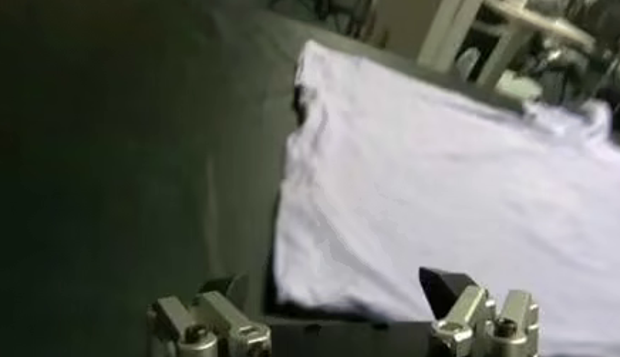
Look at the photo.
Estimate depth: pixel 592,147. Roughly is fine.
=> The camera is 26 in from pixel 592,147.
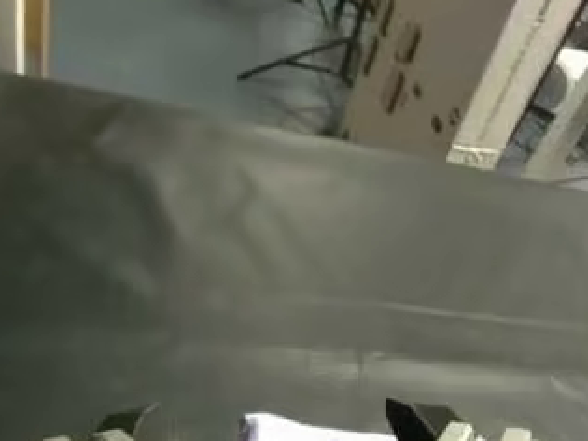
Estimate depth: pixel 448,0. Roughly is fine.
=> The camera is 53 in from pixel 448,0.
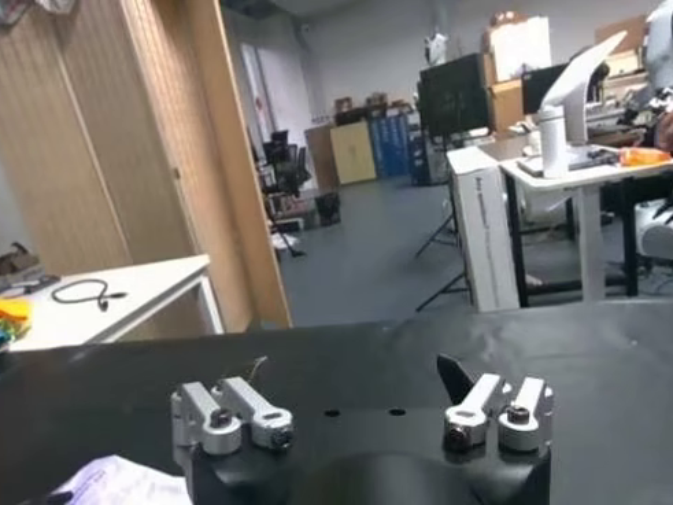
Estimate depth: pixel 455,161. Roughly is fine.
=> The camera is 59 in from pixel 455,161.
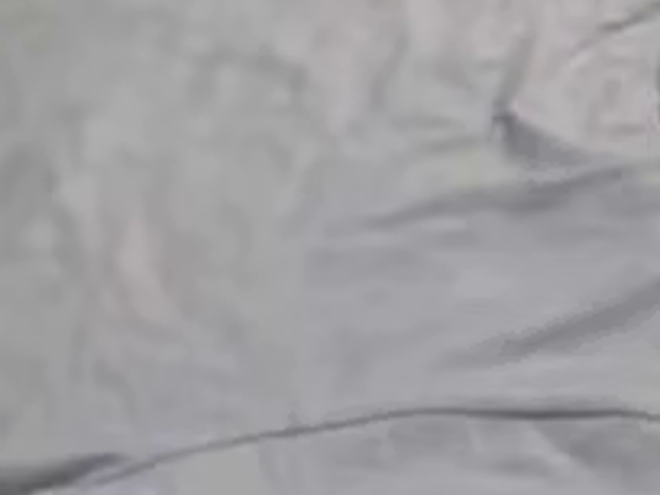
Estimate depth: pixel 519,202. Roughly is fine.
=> The camera is 14 in from pixel 519,202.
